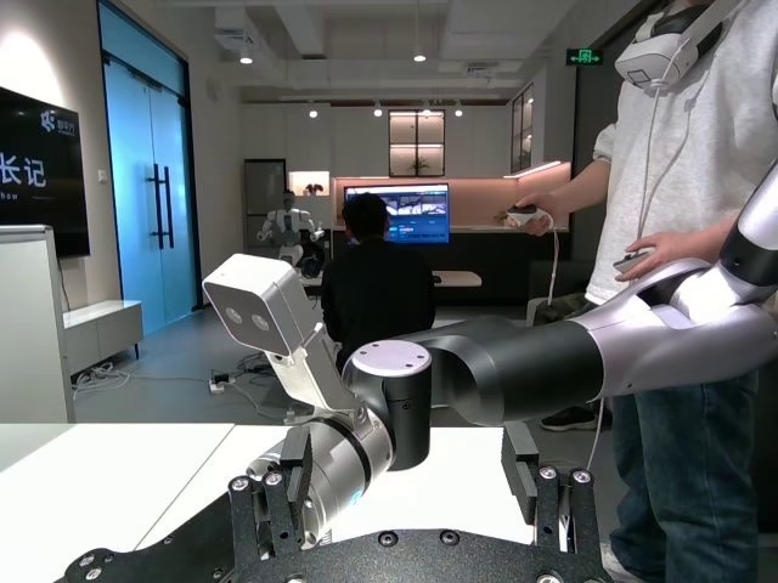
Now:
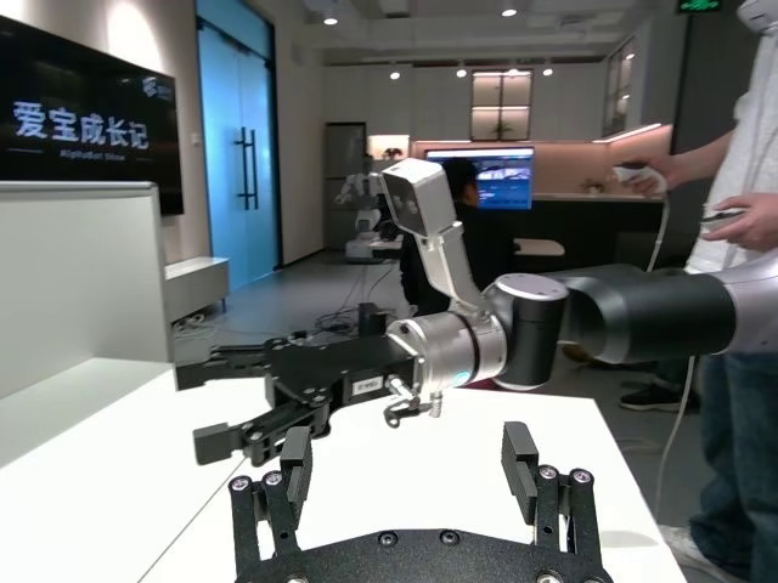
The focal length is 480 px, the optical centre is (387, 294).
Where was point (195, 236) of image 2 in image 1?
[103, 278]
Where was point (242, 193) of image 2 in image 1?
[156, 232]
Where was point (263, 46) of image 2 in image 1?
[176, 83]
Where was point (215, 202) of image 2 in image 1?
[126, 241]
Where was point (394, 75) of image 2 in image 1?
[312, 114]
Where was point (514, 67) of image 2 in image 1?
[427, 108]
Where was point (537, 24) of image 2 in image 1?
[447, 70]
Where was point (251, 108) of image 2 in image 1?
[163, 144]
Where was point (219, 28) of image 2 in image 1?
[127, 63]
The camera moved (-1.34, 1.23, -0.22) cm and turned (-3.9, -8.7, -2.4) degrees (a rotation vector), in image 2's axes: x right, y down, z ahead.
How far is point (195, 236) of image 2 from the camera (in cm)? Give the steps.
In image 1: (103, 278)
Lens distortion: small
Corrected for the turn = (103, 278) rotated by (3.9, 8.7, 2.4) degrees = (194, 238)
Shift in y = 238 − 236 = 2 px, too small to triangulate
Depth by eye ≈ 395.9 cm
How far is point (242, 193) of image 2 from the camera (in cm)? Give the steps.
In image 1: (156, 232)
Lens distortion: small
Corrected for the turn = (156, 232) rotated by (3.9, 8.7, 2.4) degrees = (241, 195)
Shift in y = 195 − 193 = 2 px, too small to triangulate
Depth by eye ≈ 463.1 cm
